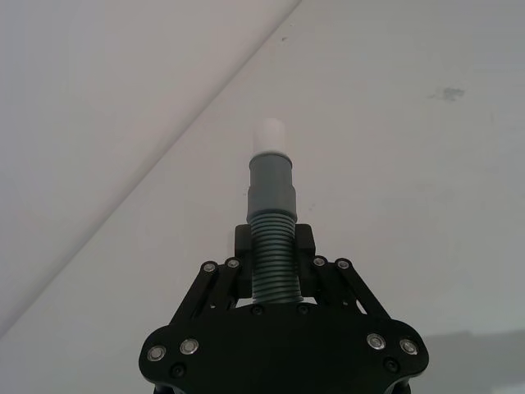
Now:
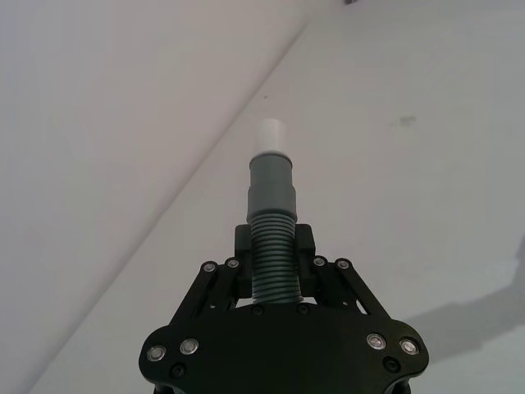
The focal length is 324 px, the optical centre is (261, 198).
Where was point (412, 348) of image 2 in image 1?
on the gripper
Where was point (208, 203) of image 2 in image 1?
[225, 171]
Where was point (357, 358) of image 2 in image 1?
on the gripper
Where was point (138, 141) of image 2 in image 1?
[153, 92]
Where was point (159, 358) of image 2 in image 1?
on the gripper
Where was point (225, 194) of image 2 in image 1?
[245, 163]
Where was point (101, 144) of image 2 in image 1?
[111, 92]
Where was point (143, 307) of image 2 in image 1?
[147, 278]
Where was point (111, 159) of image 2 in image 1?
[122, 110]
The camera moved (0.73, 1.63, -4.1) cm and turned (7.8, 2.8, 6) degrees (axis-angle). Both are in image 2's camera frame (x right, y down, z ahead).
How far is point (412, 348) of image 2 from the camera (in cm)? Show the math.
Match in image 1: it moves with the camera, so can't triangulate
Depth by eye: about 9.5 cm
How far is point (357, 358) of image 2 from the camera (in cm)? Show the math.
Match in image 1: it moves with the camera, so can't triangulate
Depth by eye: about 9.1 cm
